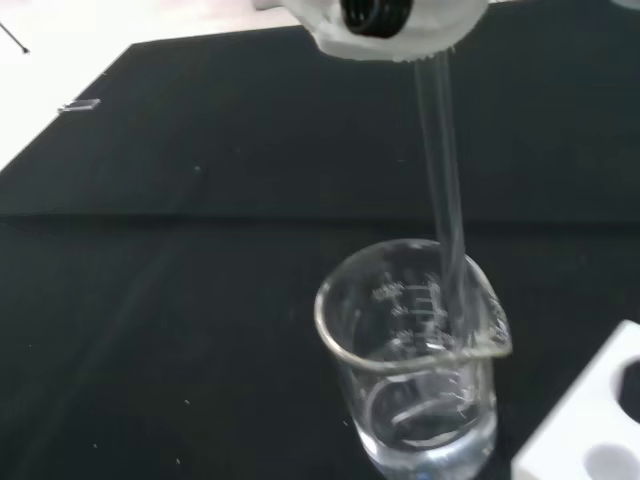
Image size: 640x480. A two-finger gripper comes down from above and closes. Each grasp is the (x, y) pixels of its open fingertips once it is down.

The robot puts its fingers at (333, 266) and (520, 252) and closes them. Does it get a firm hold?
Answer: No

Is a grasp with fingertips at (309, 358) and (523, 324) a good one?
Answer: Yes

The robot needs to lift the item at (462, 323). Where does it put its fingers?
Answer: [[307, 364], [523, 322]]

